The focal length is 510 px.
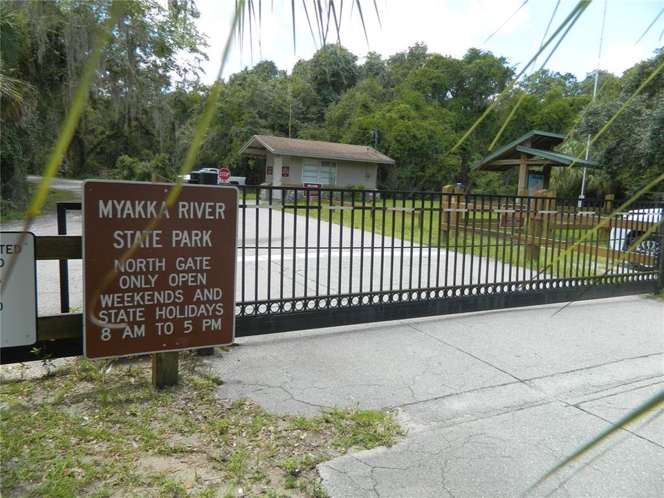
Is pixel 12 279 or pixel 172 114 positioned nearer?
pixel 12 279

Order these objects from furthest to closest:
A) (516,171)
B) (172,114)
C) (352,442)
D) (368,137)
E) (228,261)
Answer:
(368,137)
(172,114)
(516,171)
(228,261)
(352,442)

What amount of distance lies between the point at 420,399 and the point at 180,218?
2.28 m

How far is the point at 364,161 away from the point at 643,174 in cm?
1650

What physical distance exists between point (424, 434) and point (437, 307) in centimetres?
273

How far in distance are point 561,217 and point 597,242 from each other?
566mm

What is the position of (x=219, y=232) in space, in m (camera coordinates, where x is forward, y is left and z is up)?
(3.84, 0.85, 0.13)

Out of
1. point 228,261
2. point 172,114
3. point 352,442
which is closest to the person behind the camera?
point 352,442

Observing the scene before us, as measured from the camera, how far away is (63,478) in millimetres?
2701

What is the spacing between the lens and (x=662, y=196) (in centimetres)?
221

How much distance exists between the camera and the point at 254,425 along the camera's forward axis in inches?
133

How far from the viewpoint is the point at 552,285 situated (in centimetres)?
680

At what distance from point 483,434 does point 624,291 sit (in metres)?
5.29

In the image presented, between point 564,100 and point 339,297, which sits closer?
point 564,100

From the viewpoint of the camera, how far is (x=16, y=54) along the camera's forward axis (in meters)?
12.6

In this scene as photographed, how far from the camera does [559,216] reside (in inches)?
283

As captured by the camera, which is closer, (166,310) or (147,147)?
(166,310)

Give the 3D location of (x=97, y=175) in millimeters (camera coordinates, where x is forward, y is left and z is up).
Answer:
(40531, 18643, 5848)

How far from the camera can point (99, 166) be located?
137 feet

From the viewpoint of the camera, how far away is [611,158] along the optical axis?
650 inches

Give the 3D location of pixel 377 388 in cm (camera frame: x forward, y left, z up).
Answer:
(414, -37, -113)

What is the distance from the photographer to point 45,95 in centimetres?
1883

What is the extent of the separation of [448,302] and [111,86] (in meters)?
18.0
